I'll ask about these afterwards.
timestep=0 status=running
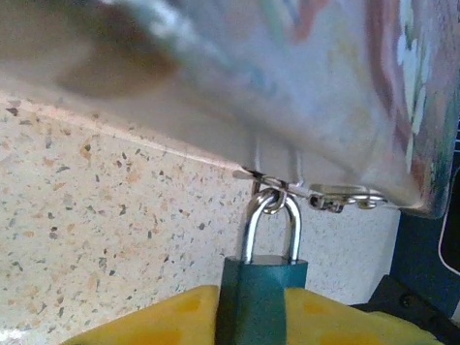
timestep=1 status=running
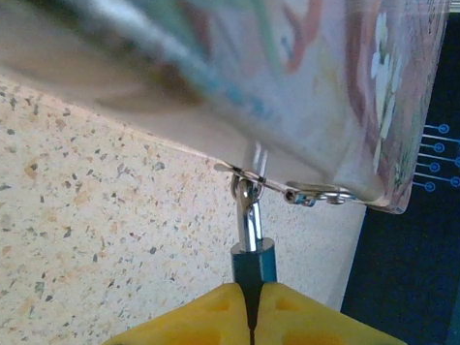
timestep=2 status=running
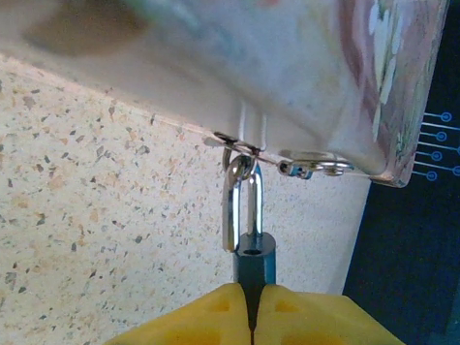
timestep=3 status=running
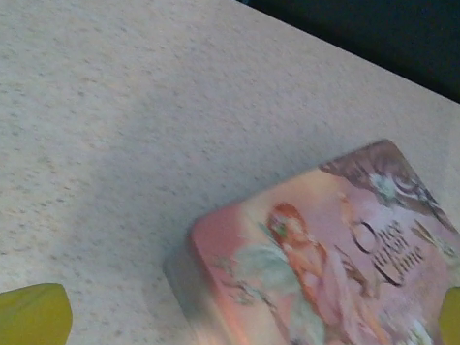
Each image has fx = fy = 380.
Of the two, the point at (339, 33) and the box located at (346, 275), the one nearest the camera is the box located at (346, 275).
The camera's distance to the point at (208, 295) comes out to 24.3 centimeters.
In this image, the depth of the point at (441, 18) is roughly 53.9 centimeters.
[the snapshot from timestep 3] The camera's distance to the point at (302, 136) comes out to 45.3 centimeters.
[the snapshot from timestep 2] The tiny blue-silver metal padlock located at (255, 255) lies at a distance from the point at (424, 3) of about 8.7 centimeters.
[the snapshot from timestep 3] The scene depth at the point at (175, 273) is 29.1 centimeters.
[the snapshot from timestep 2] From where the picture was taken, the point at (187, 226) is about 18.2 centimeters away.
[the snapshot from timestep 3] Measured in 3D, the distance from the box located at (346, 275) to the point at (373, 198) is 8.3 centimeters.
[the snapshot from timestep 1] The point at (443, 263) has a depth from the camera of 62.5 centimeters.
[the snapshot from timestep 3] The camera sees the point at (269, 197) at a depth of 28.2 centimeters.
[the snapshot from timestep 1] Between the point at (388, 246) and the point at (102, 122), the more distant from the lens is the point at (388, 246).
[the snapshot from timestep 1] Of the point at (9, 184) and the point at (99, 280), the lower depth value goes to the point at (9, 184).
